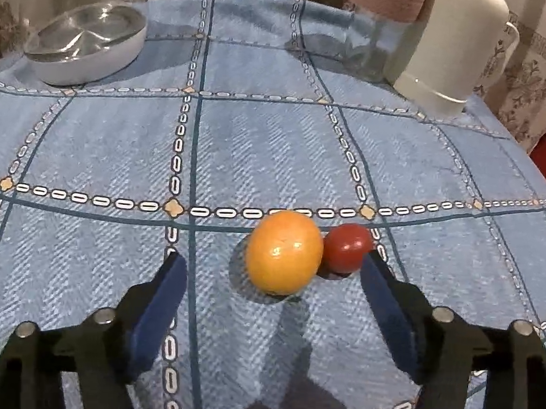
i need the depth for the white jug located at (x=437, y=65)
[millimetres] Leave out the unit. 306
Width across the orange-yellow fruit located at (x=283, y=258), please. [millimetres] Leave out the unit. 36
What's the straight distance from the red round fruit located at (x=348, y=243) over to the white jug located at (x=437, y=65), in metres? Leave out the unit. 0.278
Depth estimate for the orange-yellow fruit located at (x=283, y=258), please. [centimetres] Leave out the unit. 13.3
